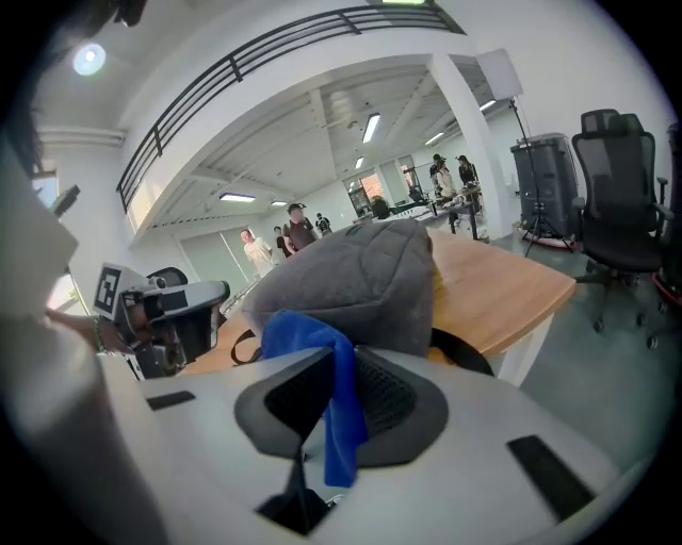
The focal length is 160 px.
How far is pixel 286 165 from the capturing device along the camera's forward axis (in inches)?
135.90

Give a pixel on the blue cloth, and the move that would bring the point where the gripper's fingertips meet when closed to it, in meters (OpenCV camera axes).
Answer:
[344, 410], offset (0.008, 0.046, -0.016)

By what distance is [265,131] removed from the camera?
6.240 ft

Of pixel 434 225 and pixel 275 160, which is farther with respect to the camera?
pixel 275 160

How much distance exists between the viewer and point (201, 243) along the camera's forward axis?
3.601m

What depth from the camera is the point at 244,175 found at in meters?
2.861

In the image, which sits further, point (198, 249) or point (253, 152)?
point (198, 249)

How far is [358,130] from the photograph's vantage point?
305.4 cm

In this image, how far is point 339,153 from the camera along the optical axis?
13.461 ft

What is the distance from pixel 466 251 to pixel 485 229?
2.312 metres

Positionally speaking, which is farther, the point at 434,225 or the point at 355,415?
the point at 434,225

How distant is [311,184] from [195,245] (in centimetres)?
409.0

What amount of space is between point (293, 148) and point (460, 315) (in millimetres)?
3866

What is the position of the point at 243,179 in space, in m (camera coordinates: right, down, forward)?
(-2.210, -1.984, 2.988)

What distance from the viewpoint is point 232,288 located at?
4.292 m

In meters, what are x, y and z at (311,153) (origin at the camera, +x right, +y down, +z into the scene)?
(-0.761, -2.814, 3.431)

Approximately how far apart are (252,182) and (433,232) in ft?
13.805

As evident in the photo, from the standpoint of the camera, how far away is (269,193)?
4.140 metres

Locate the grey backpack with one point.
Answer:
(351, 282)
